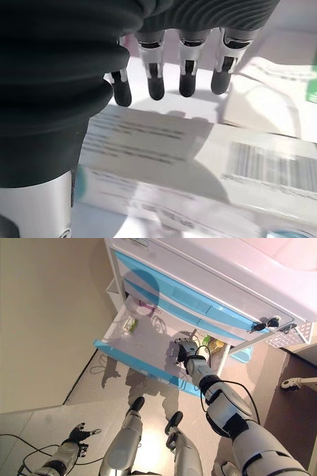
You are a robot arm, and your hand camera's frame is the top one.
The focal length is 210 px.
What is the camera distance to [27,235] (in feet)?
0.20

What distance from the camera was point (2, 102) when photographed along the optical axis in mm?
44

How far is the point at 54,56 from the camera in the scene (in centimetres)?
4.3

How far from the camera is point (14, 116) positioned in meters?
0.04

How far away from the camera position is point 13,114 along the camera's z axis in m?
0.04

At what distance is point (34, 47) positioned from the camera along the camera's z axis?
42 millimetres

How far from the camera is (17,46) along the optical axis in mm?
41

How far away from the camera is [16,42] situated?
0.133ft

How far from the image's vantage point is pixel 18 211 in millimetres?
57
